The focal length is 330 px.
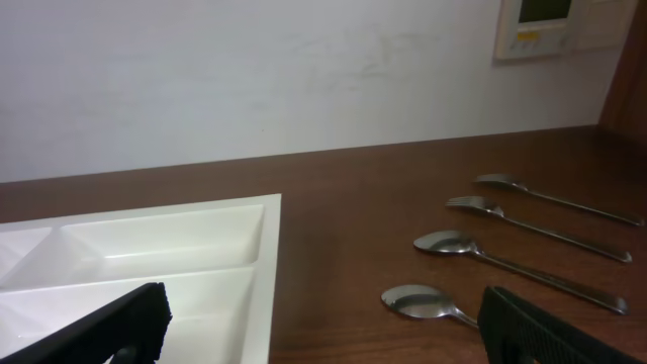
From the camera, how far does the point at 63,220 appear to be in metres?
0.39

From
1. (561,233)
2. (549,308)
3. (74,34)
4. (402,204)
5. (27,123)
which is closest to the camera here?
(549,308)

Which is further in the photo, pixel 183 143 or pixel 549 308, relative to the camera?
pixel 183 143

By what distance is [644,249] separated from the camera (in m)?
0.34

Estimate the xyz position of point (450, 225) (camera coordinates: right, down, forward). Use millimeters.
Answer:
(160, 56, 404)

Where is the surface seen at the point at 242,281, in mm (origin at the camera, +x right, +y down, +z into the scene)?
(-71, 92, 298)

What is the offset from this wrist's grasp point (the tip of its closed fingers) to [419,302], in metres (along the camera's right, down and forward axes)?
(0.092, 0.079, 0.211)

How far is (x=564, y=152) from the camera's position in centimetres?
54.8

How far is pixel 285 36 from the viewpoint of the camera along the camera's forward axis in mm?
542

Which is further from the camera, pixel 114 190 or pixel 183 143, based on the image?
pixel 183 143

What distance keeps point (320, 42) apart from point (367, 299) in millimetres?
419

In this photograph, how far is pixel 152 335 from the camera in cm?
8.7

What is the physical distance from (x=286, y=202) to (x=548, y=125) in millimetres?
539

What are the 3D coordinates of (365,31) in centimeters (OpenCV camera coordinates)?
(7.5, -24.8, 54.5)

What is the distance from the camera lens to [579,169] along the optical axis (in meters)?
0.49

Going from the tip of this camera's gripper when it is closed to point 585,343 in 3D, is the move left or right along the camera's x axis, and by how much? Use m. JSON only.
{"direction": "right", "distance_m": 0.050}

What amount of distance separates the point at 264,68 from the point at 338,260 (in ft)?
1.19

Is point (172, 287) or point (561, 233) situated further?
point (561, 233)

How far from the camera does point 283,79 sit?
0.57 metres

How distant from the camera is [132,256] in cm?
40.0

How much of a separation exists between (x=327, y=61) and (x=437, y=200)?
0.977 feet

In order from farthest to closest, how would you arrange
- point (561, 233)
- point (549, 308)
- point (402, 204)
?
1. point (402, 204)
2. point (561, 233)
3. point (549, 308)

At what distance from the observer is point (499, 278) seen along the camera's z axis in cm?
32.6

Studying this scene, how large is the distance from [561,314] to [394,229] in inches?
7.11

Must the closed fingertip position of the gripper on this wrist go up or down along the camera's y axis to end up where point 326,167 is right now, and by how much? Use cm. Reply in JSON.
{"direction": "up", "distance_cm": 5.8}

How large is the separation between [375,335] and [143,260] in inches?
11.24

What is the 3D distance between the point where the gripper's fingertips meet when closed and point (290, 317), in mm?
232
